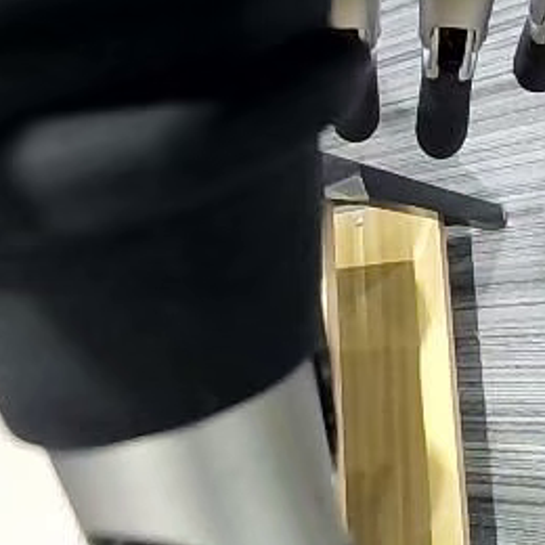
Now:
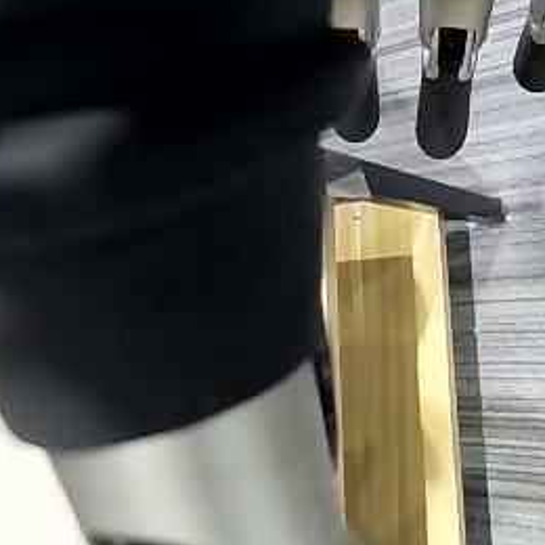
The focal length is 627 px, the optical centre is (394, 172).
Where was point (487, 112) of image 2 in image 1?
[487, 118]
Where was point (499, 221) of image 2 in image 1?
[501, 226]
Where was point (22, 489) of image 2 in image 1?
[24, 482]
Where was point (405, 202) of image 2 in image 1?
[406, 206]
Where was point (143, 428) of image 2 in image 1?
on the gripper
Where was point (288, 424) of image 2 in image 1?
on the gripper
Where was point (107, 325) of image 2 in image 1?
on the gripper
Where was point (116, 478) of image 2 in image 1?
on the gripper
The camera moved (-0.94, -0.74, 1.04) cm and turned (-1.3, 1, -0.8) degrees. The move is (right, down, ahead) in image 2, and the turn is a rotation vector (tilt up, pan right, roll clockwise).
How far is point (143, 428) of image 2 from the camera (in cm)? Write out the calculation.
Same point in image 1: it moves with the camera, so can't triangulate
Depth ~ 5.5 cm
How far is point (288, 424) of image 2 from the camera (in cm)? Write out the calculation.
Same point in image 1: it moves with the camera, so can't triangulate
Depth ~ 6.2 cm
